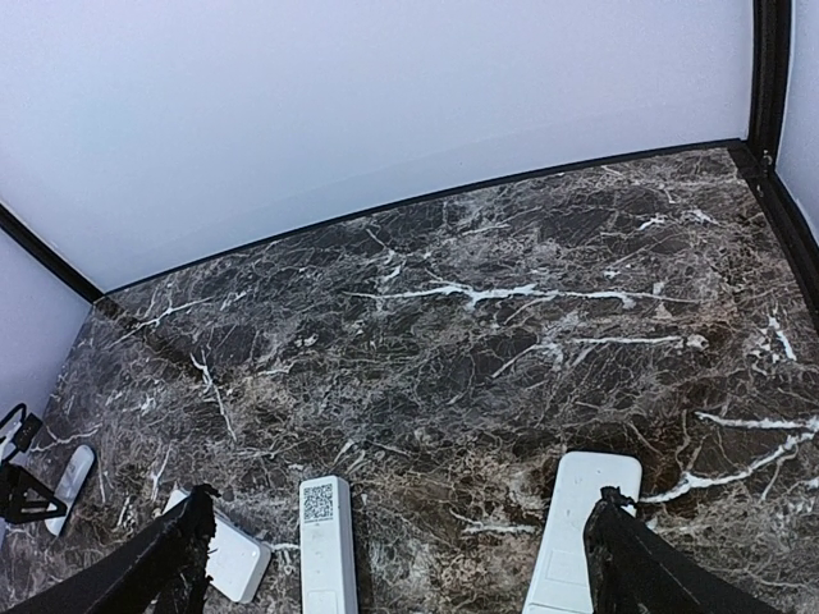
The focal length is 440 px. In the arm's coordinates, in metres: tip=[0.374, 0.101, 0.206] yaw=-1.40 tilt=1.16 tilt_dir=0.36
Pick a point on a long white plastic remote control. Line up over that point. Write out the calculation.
Long white plastic remote control: pixel (558, 589)
Spot straight below the gripper: (525, 570)
Offset right in the picture: about 0.021 m
Offset up in the picture: about -0.016 m
Picture right, in the arm's axes = (cos(yaw), sin(yaw)) = (cos(-1.40), sin(-1.40)) = (0.170, -0.985)
Picture up, in the arm's axes = (-sin(yaw), cos(yaw)) = (0.985, 0.170)
Move = offset right * picture right + offset up * picture up = 0.021 * (0.170, -0.985) + (-0.016) * (0.985, 0.170) = (-0.012, -0.023) m
Target = tip + move = (0.374, 0.101) + (-0.012, -0.023) = (0.362, 0.078) m
Distance to move = sqrt((-0.012)^2 + (-0.023)^2) = 0.026 m
Already lined up (within 0.02 m)? 0.026 >= 0.02, so no
